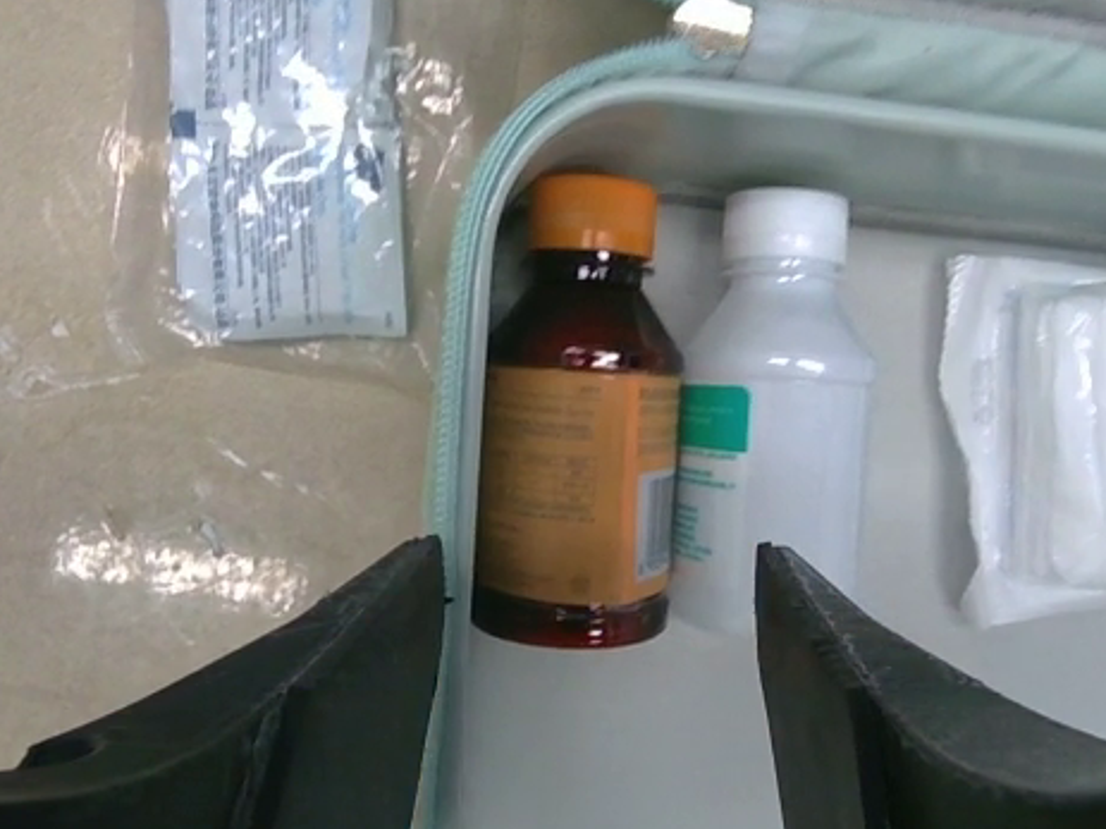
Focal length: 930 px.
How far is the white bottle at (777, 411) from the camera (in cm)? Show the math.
Actual span ≈ 4.0 cm
Opposite edges: (684, 404), (865, 418)
Apparent span = √((865 − 684)² + (418 − 404)²) = 182 px
Depth = focal length × actual span / apparent span = 930 × 4.0 / 182 = 20.4 cm
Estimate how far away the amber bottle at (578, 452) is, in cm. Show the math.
Actual span ≈ 9.8 cm
Opposite edges: (568, 645), (594, 175)
Apparent span = √((594 − 568)² + (645 − 175)²) = 471 px
Depth = focal length × actual span / apparent span = 930 × 9.8 / 471 = 19.4 cm
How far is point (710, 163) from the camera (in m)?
0.200
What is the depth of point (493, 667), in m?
0.238
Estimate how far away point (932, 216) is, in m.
0.241
